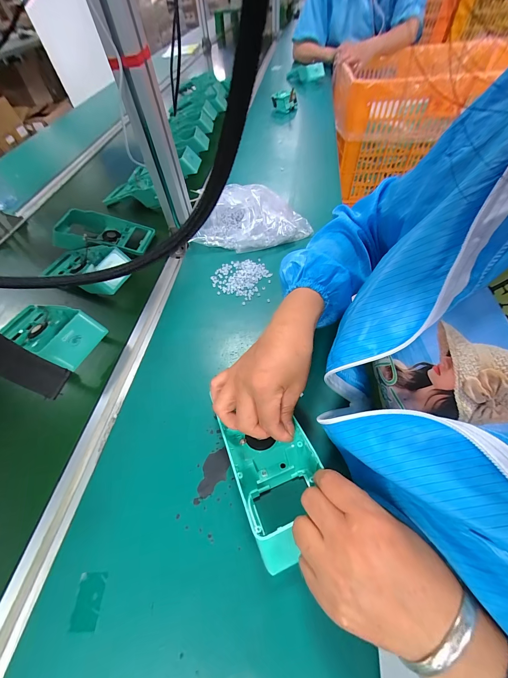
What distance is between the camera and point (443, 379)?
21.5 centimetres

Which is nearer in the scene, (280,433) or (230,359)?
(280,433)

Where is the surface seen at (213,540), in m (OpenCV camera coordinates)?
(-0.040, 0.199, 0.260)

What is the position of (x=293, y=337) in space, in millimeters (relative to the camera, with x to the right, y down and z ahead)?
(39, -1, 260)

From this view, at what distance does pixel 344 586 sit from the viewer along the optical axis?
0.17m

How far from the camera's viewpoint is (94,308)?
45.2cm

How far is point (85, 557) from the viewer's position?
25.5 centimetres

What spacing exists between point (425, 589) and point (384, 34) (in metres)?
1.70

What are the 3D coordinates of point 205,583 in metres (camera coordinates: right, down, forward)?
(-0.045, 0.227, 0.243)

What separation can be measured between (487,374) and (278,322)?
0.17m

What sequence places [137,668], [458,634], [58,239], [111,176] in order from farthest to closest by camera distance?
[111,176], [58,239], [137,668], [458,634]

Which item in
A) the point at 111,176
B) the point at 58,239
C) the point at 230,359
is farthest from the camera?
the point at 111,176

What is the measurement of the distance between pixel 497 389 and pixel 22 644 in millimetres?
435

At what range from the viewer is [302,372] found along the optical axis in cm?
26.1

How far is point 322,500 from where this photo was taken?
0.656ft

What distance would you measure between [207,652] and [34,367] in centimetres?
27.4

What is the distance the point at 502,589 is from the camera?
0.514ft

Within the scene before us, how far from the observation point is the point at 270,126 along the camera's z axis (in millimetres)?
850

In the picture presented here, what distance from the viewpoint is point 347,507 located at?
18.7 centimetres

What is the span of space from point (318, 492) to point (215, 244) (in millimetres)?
445

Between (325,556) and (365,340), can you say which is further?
(365,340)

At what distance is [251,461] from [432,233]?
266 mm

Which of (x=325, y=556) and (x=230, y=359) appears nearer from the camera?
(x=325, y=556)
